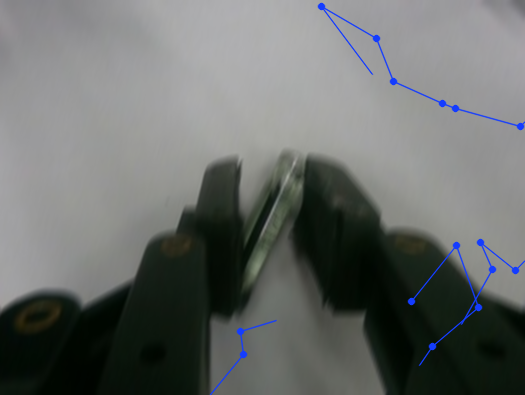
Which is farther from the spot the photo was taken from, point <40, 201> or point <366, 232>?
Given point <40, 201> and point <366, 232>, the farther one from the lens is point <40, 201>.

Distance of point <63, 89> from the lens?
In this image, the depth of point <63, 89> is roughly 126 millimeters.

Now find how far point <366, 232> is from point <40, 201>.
The actual distance between point <40, 201> and point <366, 232> is close to 109 millimeters.

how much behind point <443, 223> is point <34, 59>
Relative to the camera, point <34, 59> is deeper than point <443, 223> by 23 millimeters.

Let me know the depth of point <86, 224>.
The camera sees point <86, 224> at a depth of 117 millimeters.

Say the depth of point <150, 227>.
From where the picture was taken, point <150, 227> is about 115 millimeters away.

